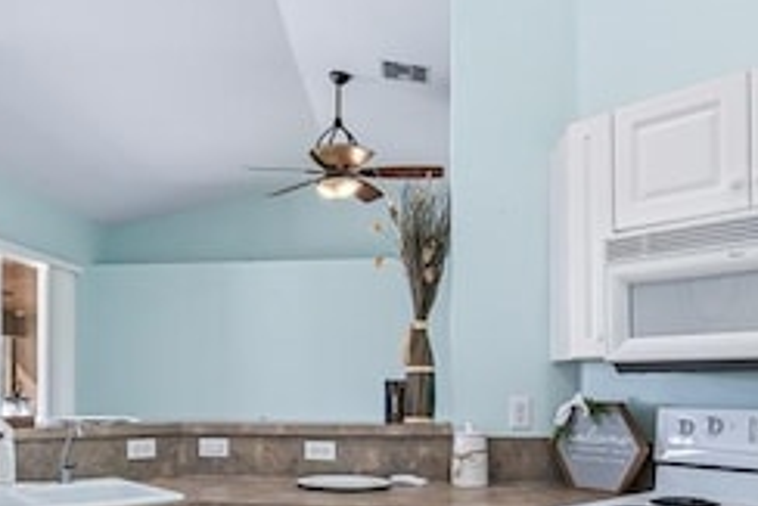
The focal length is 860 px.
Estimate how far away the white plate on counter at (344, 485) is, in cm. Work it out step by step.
Endpoints: (295, 483), (392, 484)
True span ≈ 30.5 cm
Span in the image = √((392 - 295)² + (484 - 483)²) = 97 px
Distance = focal length · true span / span in the image = 860 · 30.5 / 97 = 270.4 cm
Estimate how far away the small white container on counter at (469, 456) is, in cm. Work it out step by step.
Endpoints: (470, 424), (470, 488)
True span ≈ 20.3 cm
Span in the image = 488 - 424 = 64 px
Distance = focal length · true span / span in the image = 860 · 20.3 / 64 = 272.8 cm
